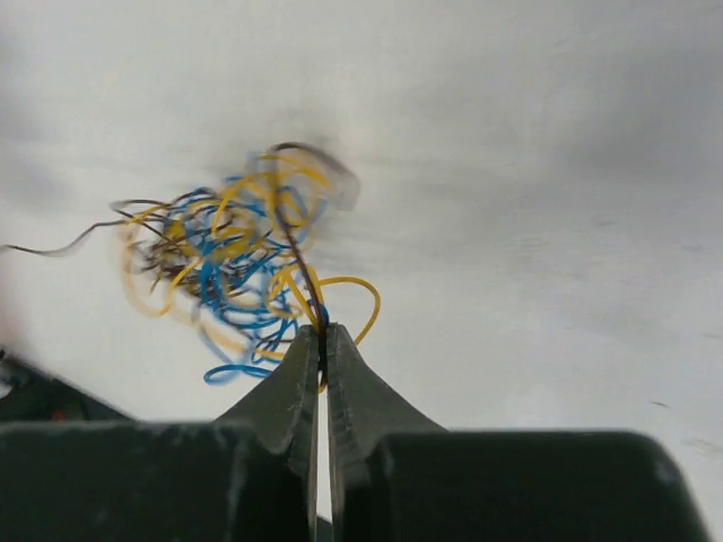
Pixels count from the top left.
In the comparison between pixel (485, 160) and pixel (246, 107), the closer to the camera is pixel (485, 160).
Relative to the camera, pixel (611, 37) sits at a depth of 0.179m.
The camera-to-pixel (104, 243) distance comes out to 0.399m.
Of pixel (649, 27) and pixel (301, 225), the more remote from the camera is pixel (301, 225).
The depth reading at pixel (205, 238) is 0.320m.
